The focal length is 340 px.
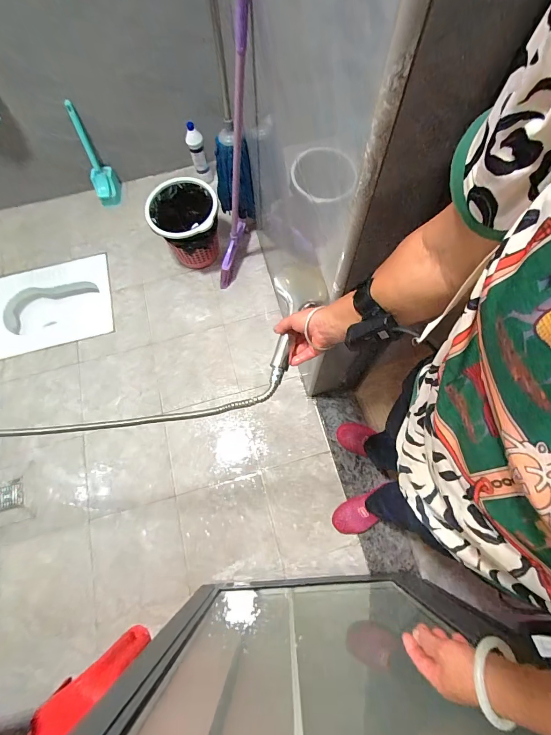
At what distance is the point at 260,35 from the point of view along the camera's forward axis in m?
0.815

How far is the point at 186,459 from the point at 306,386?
1.710 ft

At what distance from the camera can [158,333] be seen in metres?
1.391

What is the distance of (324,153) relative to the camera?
4.584 ft

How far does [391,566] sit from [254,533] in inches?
17.87

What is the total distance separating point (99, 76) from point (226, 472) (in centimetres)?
145.3

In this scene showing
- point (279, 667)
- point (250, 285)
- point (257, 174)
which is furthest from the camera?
point (250, 285)

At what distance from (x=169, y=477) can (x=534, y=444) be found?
1.239 meters

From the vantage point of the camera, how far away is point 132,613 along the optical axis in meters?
1.065

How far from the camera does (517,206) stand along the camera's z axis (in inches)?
8.80

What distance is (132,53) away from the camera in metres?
1.114

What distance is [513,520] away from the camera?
10.43 inches

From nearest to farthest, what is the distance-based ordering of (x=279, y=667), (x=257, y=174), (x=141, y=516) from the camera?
(x=279, y=667)
(x=141, y=516)
(x=257, y=174)

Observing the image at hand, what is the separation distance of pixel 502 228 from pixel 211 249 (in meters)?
1.283

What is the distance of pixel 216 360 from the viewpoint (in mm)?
1356

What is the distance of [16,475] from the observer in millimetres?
1292

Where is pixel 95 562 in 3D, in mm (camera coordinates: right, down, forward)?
(-557, 602, 1063)

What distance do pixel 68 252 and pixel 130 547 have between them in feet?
4.259

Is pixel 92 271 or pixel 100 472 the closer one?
pixel 100 472

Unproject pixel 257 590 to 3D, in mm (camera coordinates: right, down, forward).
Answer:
(-54, 669, 1035)

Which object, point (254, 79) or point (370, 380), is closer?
point (254, 79)

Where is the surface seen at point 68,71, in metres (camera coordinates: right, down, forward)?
(-0.701, -1.002, 1.166)

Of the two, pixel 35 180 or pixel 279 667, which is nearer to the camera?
pixel 279 667
